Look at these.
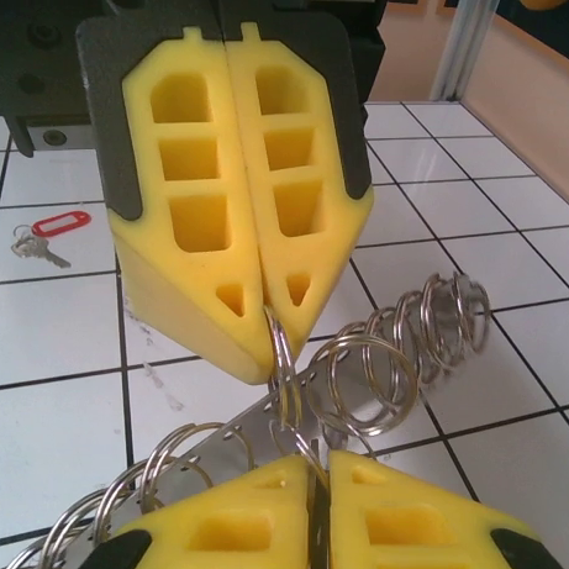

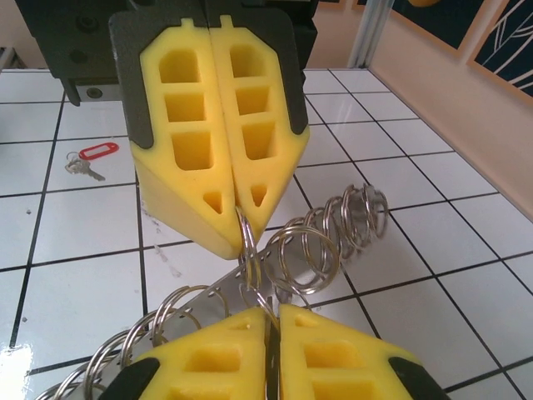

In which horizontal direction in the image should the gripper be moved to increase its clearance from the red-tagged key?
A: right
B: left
A
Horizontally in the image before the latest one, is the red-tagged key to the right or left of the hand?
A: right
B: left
B
